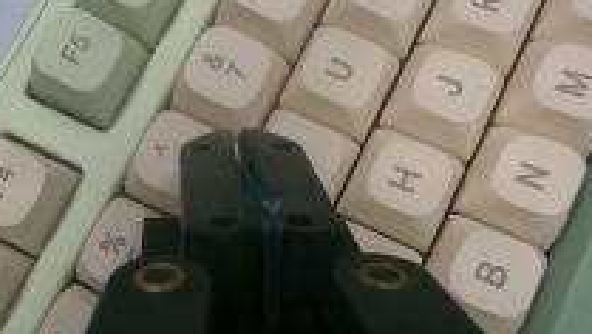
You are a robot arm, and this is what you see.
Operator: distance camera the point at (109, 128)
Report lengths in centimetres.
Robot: 11.8 centimetres
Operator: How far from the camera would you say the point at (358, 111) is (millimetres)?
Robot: 117 millimetres
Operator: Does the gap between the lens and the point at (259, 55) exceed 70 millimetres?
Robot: Yes
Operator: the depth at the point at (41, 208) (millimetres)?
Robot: 107 millimetres
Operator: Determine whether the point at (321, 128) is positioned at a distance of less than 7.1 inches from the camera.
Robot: Yes
